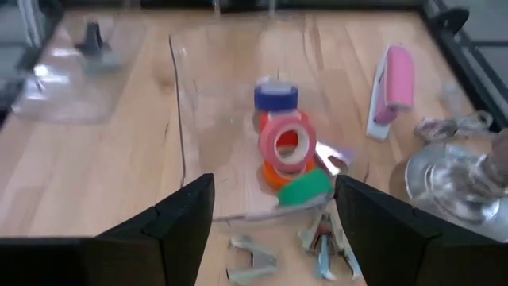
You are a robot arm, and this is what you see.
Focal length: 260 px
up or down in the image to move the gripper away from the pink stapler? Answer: down
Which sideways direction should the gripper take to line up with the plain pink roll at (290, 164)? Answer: right
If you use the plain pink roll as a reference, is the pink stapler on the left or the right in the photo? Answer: right
